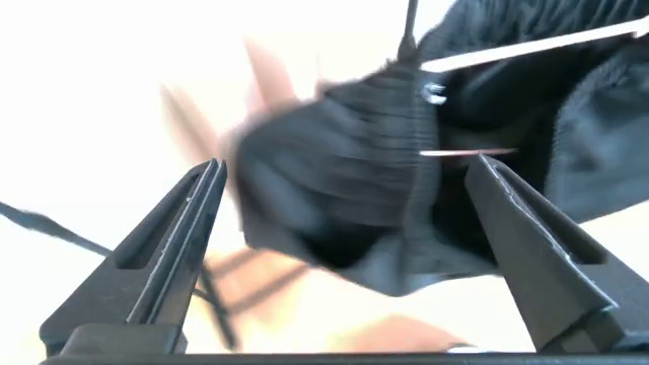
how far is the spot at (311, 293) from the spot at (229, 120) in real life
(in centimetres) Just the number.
71.9
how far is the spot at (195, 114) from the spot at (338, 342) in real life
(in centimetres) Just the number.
89.2
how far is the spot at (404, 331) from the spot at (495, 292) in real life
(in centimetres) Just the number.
36.2
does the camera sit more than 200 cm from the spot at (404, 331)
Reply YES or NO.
NO
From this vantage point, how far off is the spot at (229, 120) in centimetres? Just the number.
92.7
